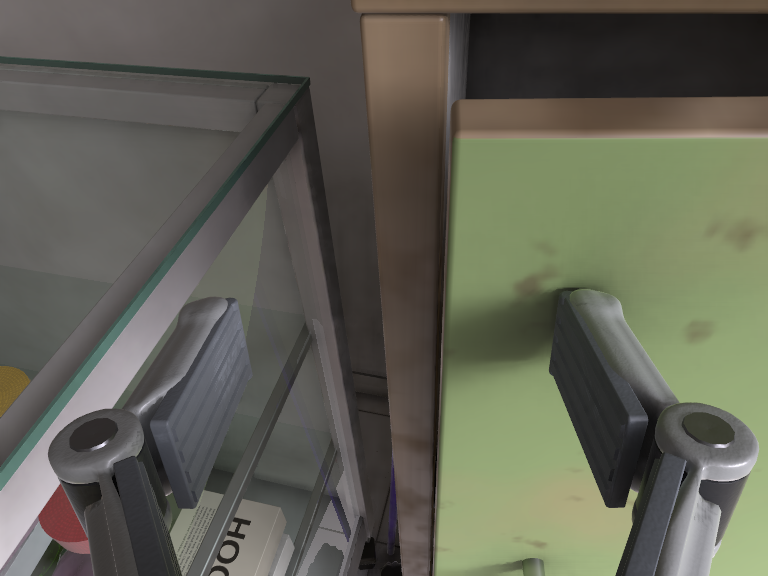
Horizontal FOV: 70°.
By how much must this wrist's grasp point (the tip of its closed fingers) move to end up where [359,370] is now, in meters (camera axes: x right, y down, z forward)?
(-0.064, 0.191, 1.240)

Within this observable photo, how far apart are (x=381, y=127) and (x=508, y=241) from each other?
6.3 centimetres

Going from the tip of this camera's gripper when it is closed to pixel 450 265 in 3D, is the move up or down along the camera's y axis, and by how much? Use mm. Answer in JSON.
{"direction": "up", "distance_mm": 20}

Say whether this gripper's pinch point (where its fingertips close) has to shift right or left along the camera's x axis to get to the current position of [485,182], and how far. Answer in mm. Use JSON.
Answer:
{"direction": "right", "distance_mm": 18}

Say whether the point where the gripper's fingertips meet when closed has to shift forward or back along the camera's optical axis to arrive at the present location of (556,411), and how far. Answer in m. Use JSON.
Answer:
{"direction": "forward", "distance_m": 0.036}

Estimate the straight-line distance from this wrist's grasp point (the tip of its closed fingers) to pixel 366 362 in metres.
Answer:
1.221

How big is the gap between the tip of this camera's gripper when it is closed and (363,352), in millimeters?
1192

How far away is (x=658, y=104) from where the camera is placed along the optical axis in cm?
11.1

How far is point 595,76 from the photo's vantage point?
2.023 ft

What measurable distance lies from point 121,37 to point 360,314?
0.679 metres

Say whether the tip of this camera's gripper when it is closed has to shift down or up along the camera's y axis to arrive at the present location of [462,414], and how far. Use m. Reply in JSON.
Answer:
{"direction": "down", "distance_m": 0.026}

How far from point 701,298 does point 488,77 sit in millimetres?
561

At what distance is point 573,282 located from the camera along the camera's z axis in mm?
132

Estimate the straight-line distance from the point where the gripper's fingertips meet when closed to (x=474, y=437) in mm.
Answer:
68

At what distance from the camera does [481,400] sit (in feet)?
0.560

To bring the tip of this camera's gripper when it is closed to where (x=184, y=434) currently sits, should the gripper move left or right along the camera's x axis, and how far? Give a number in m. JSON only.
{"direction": "left", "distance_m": 0.042}

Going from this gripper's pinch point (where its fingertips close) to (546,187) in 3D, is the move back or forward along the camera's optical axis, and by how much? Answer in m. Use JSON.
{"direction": "back", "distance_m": 0.022}

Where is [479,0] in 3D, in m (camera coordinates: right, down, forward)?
(0.024, -0.071, 0.137)

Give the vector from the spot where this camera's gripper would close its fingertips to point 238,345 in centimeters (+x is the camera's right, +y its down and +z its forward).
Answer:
(-3.9, -0.1, 0.0)

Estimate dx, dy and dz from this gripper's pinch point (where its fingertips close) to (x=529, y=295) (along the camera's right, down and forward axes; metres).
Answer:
(0.033, -0.013, 0.001)
